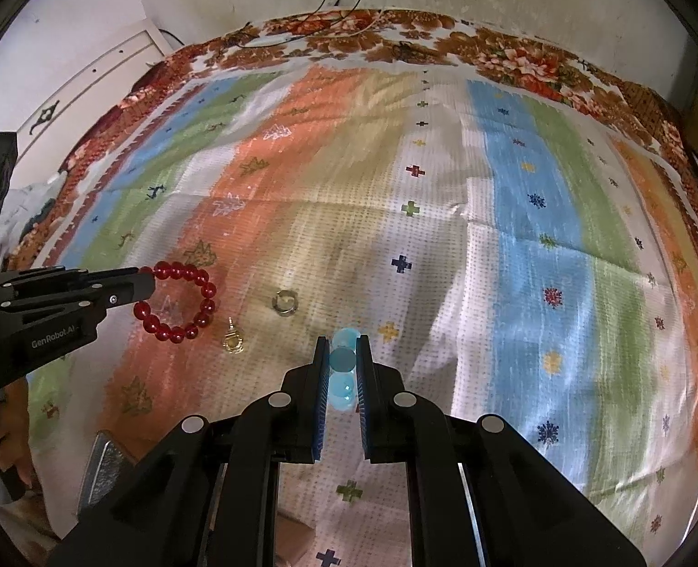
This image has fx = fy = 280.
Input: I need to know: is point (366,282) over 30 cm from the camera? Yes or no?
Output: no
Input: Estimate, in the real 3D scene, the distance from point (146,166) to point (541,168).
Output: about 58.6 cm
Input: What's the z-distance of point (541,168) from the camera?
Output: about 27.6 cm
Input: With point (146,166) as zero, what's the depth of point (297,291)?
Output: about -12.5 cm
